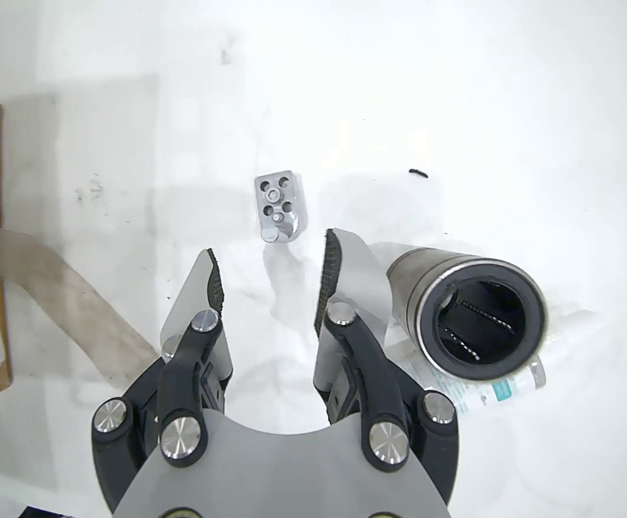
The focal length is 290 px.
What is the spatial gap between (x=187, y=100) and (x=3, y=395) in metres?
0.29

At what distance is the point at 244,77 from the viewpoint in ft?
0.58

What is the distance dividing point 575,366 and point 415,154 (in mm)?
170

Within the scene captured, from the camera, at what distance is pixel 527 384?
0.15 m

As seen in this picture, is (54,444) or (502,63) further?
(54,444)

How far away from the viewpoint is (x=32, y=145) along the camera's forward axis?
194 millimetres

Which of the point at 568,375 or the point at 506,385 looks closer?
the point at 506,385

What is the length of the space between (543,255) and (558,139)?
71 mm

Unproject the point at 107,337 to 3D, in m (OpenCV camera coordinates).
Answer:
(-0.156, 0.060, 0.206)

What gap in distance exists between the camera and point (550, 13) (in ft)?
0.52

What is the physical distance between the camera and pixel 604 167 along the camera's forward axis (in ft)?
0.55

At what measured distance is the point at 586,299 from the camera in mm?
177

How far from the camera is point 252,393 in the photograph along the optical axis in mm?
201

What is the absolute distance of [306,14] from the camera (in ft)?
0.56

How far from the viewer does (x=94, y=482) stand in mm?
221

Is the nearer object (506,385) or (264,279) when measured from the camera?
(506,385)

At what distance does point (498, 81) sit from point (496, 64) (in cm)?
1.1

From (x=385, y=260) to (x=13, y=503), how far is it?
400 mm

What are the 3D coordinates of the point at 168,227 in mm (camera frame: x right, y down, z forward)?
(-102, -21, 193)

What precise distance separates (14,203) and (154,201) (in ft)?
0.40

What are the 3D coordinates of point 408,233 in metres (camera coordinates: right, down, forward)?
(0.057, -0.015, 0.181)
